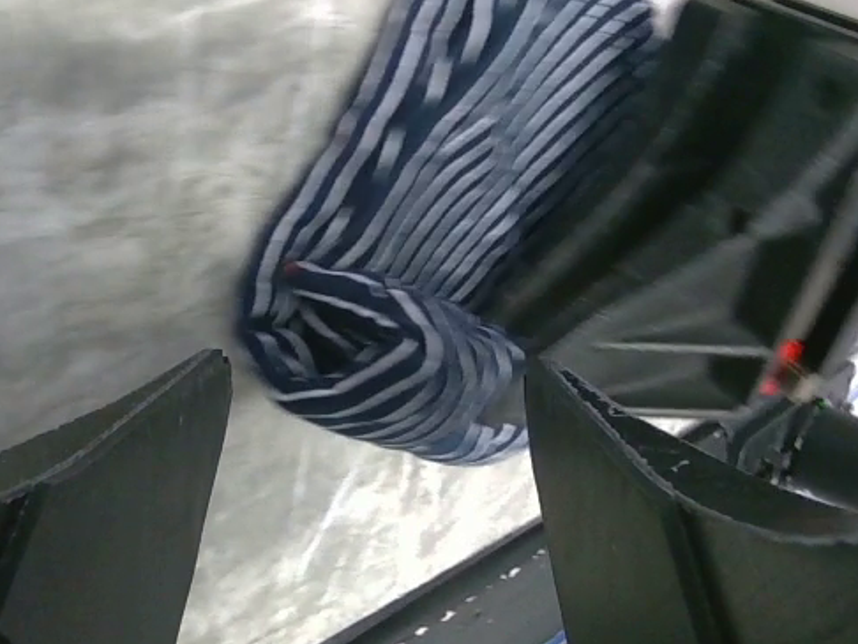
Prompt: What forward distance along the gripper's axis separates the fingertips from the small navy pinstriped fabric underwear seen at (495, 96)?
Response: approximately 82 mm

Prompt: sideways move needed to align with the small navy pinstriped fabric underwear seen at (495, 96)?
Response: right by 30 mm

